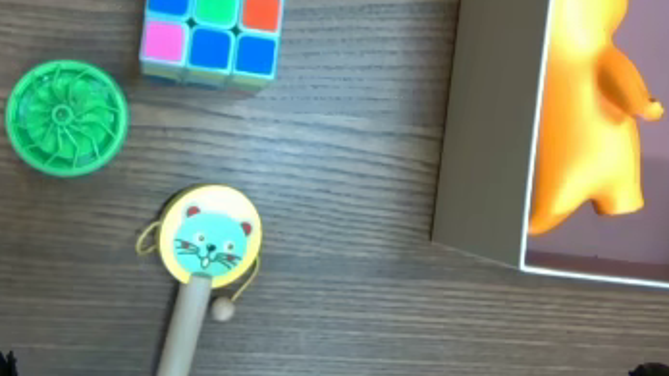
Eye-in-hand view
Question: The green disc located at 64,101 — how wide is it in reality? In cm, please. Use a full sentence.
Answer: From the image, the width of the green disc located at 64,101 is estimated at 5.0 centimetres.

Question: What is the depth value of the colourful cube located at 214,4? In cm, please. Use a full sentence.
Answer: The colourful cube located at 214,4 is at a depth of 25.7 centimetres.

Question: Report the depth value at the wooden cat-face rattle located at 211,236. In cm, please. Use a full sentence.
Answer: The depth of the wooden cat-face rattle located at 211,236 is 29.6 centimetres.

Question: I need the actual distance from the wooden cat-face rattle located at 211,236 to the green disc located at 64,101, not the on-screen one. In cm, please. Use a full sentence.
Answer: The estimated distance from the green disc located at 64,101 to the wooden cat-face rattle located at 211,236 is 8.9 centimetres.

